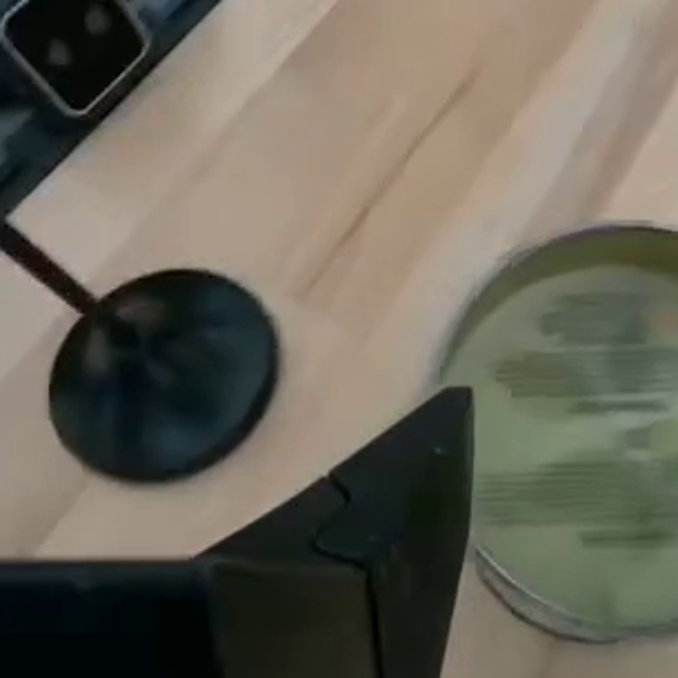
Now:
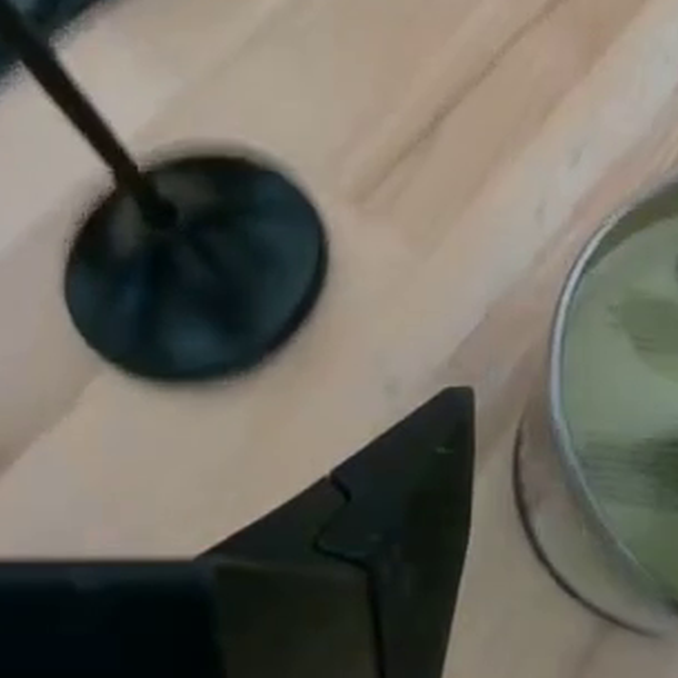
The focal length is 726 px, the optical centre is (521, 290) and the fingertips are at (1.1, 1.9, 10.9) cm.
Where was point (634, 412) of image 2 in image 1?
[518, 453]
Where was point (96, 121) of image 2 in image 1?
[54, 267]
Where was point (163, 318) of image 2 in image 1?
[143, 424]
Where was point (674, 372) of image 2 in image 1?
[546, 412]
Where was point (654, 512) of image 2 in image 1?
[541, 530]
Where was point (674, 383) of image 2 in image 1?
[547, 421]
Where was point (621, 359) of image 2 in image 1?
[502, 406]
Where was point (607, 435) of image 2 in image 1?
[493, 472]
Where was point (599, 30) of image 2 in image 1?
[496, 118]
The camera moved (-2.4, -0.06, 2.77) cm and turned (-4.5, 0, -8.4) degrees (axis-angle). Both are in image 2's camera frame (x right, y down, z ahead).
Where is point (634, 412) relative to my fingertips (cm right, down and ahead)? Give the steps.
In image 1: (518, 453)
Lens distortion: small
Corrected for the turn = (518, 453) rotated by (4.5, 0, 8.4) degrees = (499, 392)
Disparity in x = 499 − 634 = -135 px
Pixels from centre = 499 − 521 = -22 px
Depth = (focal length × move right − pixels from centre × move ahead) / disparity = (726 × (-2.4) − (-22) × 2.77) / (-135) = (-1742.4 − (-60.94)) / (-135) = -1681.46 / (-135) = 12.5 cm
Right of the camera = (x − centre x) × depth / focal length = (634 − 521) × 12.5 / 726 = 1.9 cm
Down from the camera = (y − centre y) × depth / focal length = (412 − 290) × 12.5 / 726 = 2.1 cm
Offset = (right, down, depth) − fingertips = (1.9, 2.1, 12.5) − (1.1, 1.9, 10.9) = (0.8, 0.2, 1.6) cm
Would closing now pinch that exact spot? maybe
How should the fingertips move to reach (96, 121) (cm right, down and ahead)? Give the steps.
In image 1: (54, 267)
Lens distortion: small
Corrected for the turn = (54, 267) rotated by (4.5, 0, 8.4) degrees = (62, 141)
Disparity in x = 62 − 96 = -34 px
Pixels from centre = 62 − 521 = -459 px
Depth = (focal length × move right − pixels from centre × move ahead) / disparity = (726 × (-2.4) − (-459) × 2.77) / (-34) = (-1742.4 − (-1271.43)) / (-34) = -470.97 / (-34) = 13.9 cm
Right of the camera ≈ -8.3 cm
Down from the camera ≈ -3.3 cm
Offset = (right, down, depth) − fingertips = (-8.3, -3.3, 13.9) − (1.1, 1.9, 10.9) = (-9.4, -5.2, 3.0) cm
Would closing now pinch that exact spot? no
